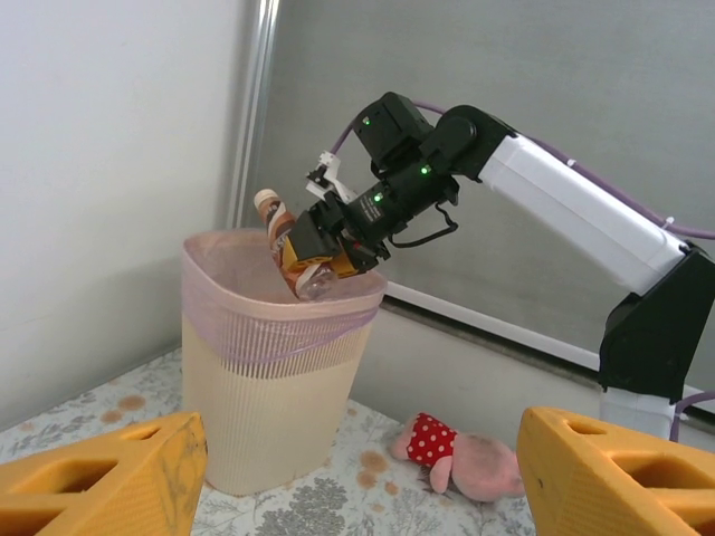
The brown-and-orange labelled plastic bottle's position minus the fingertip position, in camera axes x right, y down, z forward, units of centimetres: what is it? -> (-5.3, -1.6, 42.4)
